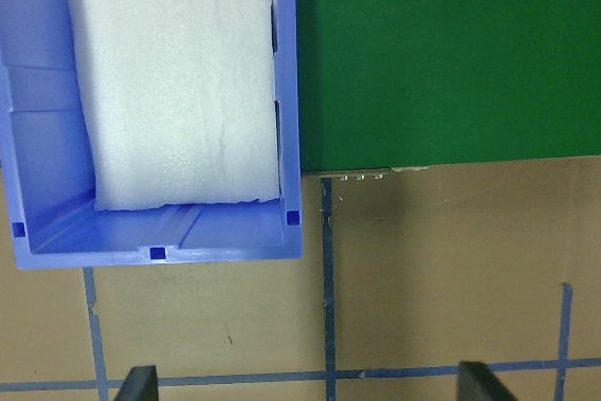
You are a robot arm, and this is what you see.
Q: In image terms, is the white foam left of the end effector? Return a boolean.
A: true
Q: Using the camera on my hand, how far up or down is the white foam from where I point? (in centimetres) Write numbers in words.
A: eighteen centimetres up
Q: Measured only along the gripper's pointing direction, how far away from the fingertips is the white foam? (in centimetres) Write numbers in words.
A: twenty-seven centimetres
